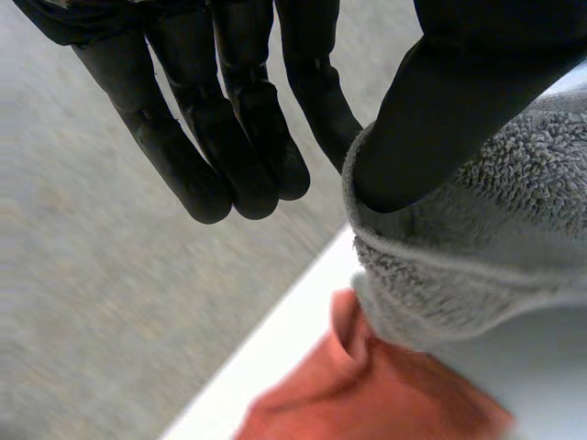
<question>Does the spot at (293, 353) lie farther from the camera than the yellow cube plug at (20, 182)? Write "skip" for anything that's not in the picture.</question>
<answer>skip</answer>
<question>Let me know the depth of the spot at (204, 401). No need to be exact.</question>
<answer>Around 620 mm.</answer>
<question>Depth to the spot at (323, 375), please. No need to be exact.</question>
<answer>Around 358 mm.</answer>
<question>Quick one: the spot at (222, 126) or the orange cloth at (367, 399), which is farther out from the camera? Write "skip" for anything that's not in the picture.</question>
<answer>The orange cloth at (367, 399).</answer>
